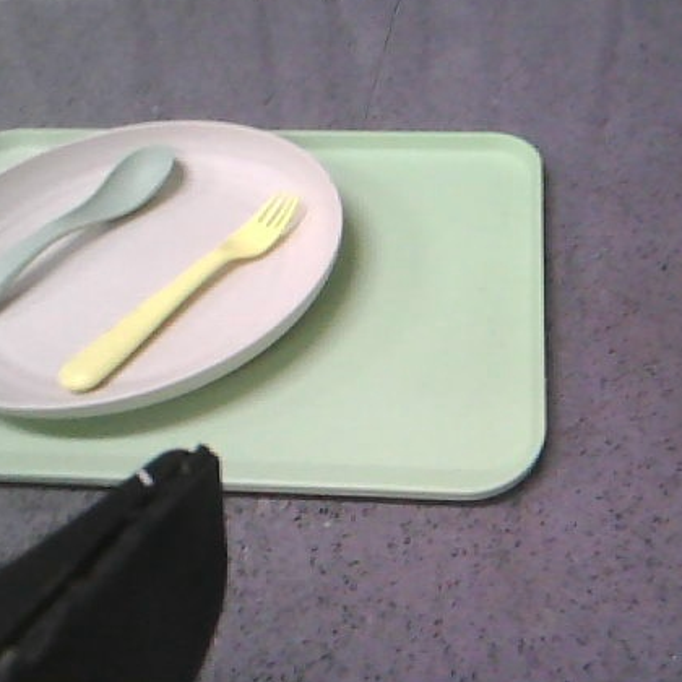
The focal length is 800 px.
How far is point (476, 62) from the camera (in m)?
0.598
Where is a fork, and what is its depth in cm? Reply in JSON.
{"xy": [101, 358], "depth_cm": 38.9}
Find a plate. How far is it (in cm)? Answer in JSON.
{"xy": [0, 361], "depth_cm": 39.2}
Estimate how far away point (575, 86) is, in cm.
56.6
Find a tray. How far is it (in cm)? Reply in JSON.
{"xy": [401, 390], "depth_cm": 37.2}
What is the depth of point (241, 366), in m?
0.388
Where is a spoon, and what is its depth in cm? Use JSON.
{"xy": [138, 177], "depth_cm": 50.2}
